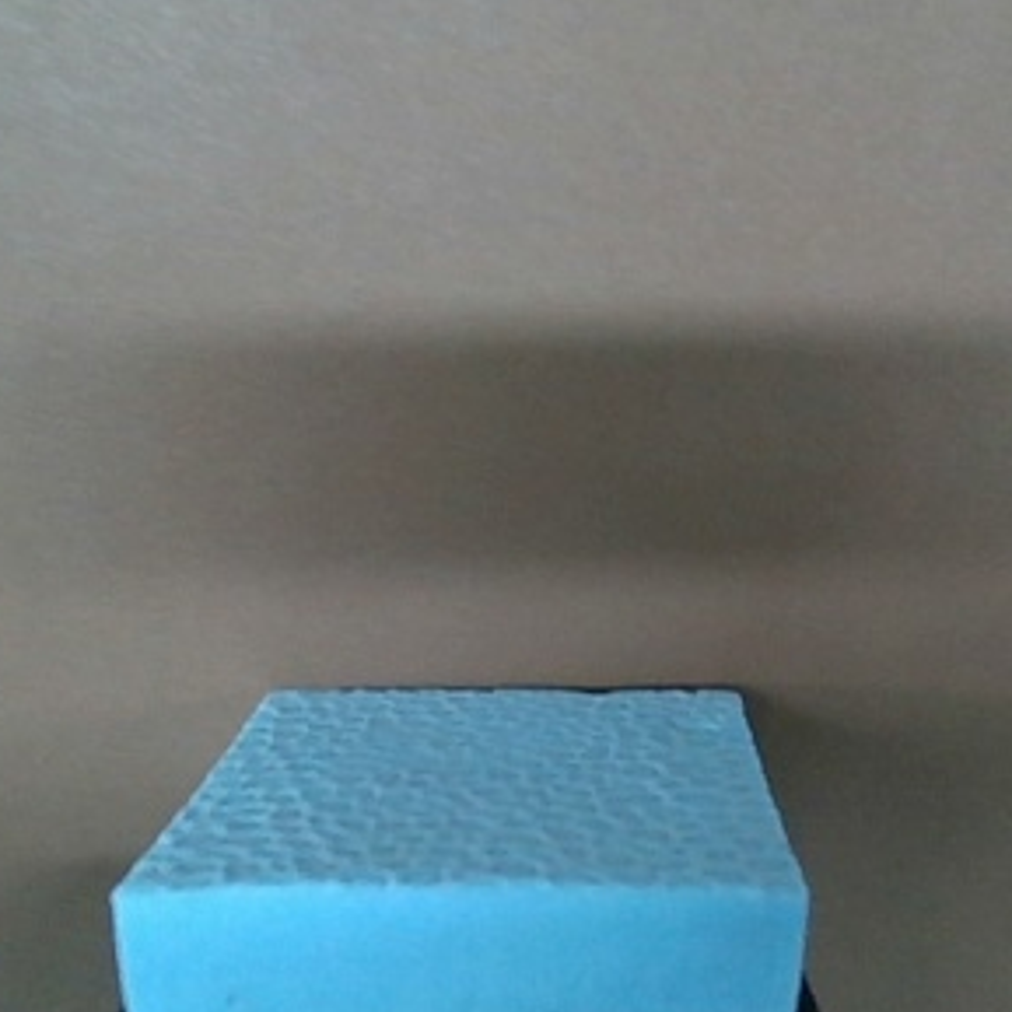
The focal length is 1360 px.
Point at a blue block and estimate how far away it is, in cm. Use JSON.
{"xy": [467, 947], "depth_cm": 11.2}
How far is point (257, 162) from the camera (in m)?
0.155
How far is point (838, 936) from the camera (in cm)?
18.3
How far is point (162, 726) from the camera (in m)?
0.170
